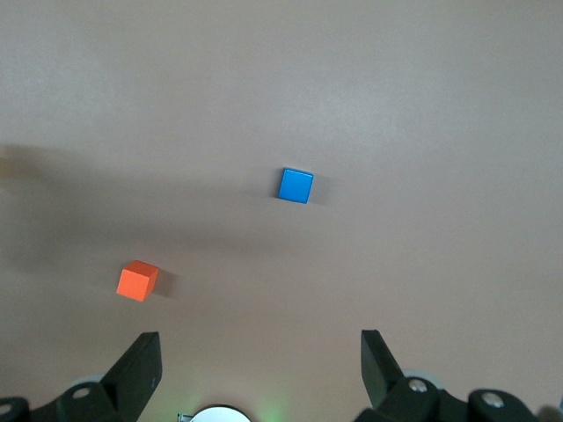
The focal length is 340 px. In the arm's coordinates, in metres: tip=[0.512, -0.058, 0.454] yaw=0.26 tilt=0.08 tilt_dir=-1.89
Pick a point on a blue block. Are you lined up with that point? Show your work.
Blue block: pixel (296, 180)
Where the gripper would land: (286, 199)
Gap right in the picture: about 0.018 m
Gap up in the picture: about 0.037 m
Picture right, in the arm's axes = (cos(yaw), sin(yaw)) = (cos(0.26), sin(0.26)) = (0.966, 0.257)
Picture up, in the arm's axes = (-sin(yaw), cos(yaw)) = (-0.257, 0.966)
Move = gap right * picture right + gap up * picture up = 0.018 * (0.966, 0.257) + 0.037 * (-0.257, 0.966) = (0.008, 0.040) m
New position = tip + move = (0.512, -0.058) + (0.008, 0.040) = (0.520, -0.018) m
Distance to move = sqrt(0.008^2 + 0.040^2) = 0.041 m
Lined up (within 0.02 m)? 0.041 >= 0.02, so no
